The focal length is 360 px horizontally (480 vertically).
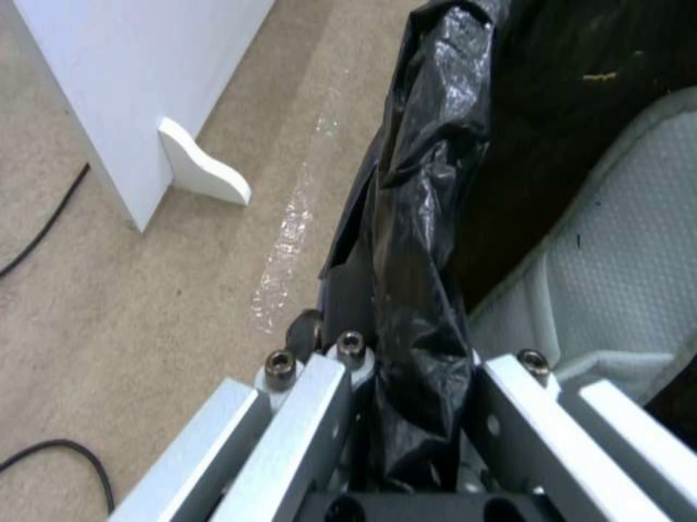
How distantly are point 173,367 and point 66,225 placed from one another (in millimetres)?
292

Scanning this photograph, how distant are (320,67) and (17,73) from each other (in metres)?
0.644

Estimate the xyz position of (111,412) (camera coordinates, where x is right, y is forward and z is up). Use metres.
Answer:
(-0.322, 0.479, -0.156)

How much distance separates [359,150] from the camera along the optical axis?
71.1 cm

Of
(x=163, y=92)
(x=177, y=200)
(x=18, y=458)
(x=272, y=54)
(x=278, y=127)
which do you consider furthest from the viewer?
(x=272, y=54)

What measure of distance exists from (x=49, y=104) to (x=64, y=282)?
0.349 m

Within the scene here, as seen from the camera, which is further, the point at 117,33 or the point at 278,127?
the point at 278,127

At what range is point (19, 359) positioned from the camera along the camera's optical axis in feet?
1.642

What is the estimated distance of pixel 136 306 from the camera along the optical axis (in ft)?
1.788

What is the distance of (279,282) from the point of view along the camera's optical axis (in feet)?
1.892

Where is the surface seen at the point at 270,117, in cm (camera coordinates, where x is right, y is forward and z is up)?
(-16.0, 73.4, 22.3)

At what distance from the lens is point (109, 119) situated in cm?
46.9

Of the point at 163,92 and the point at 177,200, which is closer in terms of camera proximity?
the point at 163,92

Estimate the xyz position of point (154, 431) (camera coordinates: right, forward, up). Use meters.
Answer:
(-0.260, 0.472, -0.174)

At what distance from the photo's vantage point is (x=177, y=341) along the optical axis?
525mm

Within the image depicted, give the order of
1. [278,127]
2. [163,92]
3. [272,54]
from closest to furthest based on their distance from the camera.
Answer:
1. [163,92]
2. [278,127]
3. [272,54]

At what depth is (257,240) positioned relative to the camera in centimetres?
60.8

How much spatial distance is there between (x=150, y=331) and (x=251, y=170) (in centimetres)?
27.7

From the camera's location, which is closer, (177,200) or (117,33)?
(117,33)

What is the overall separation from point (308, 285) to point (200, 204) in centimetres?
23.2

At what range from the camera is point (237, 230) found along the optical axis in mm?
614

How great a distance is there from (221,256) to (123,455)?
0.252 meters

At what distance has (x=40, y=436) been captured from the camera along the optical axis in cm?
46.1
